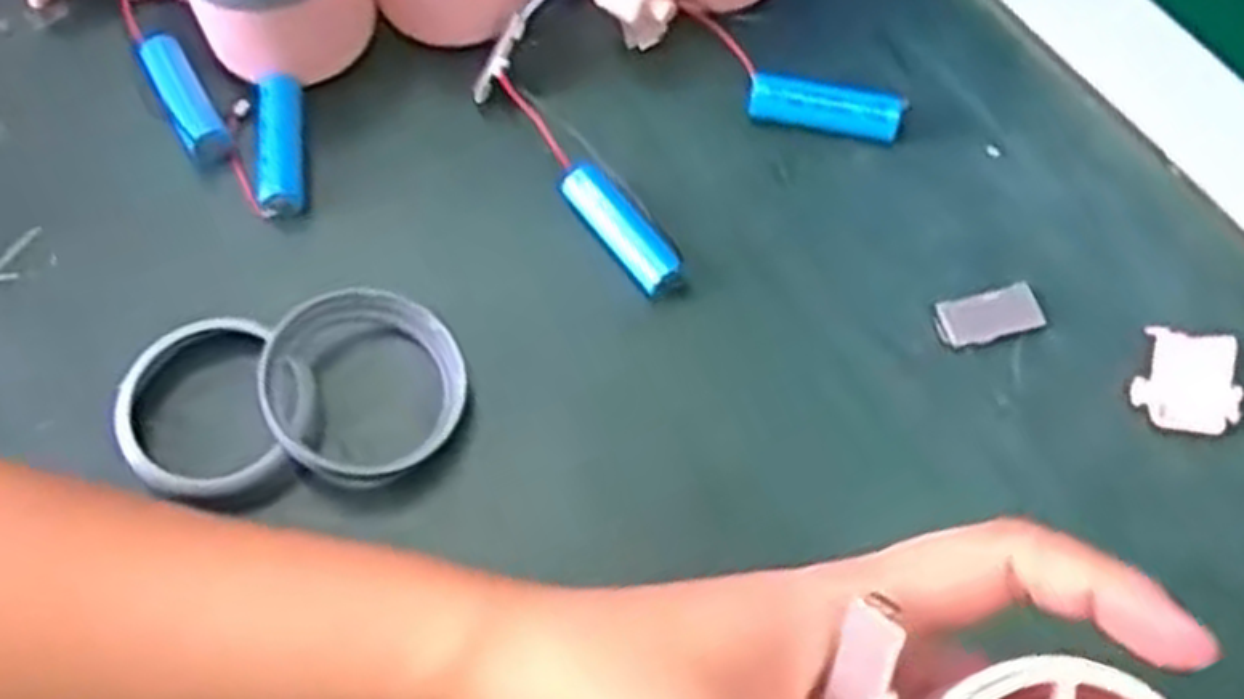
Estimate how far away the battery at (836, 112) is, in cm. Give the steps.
Edge pixels: (749, 94), (903, 120)
True span ≈ 5.2 cm
Span in pixels = √((903 - 749)² + (120 - 94)²) = 156 px
Focal length ≈ 1240 px
Depth = focal length · true span / span in pixels = 1240 · 5.2 / 156 = 41.3 cm
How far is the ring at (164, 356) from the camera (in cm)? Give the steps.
Edge pixels: (113, 409), (315, 409)
True span ≈ 6.0 cm
Span in pixels = 315 - 113 = 202 px
Depth = focal length · true span / span in pixels = 1240 · 6.0 / 202 = 36.8 cm
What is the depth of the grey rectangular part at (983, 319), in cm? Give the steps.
Edge pixels: (936, 330), (1039, 303)
True span ≈ 3.3 cm
Span in pixels = √((1039 - 936)² + (330 - 303)²) = 106 px
Depth = focal length · true span / span in pixels = 1240 · 3.3 / 106 = 38.6 cm
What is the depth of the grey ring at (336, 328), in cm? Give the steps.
Edge pixels: (256, 387), (469, 387)
True span ≈ 6.3 cm
Span in pixels = 469 - 256 = 213 px
Depth = focal length · true span / span in pixels = 1240 · 6.3 / 213 = 36.7 cm
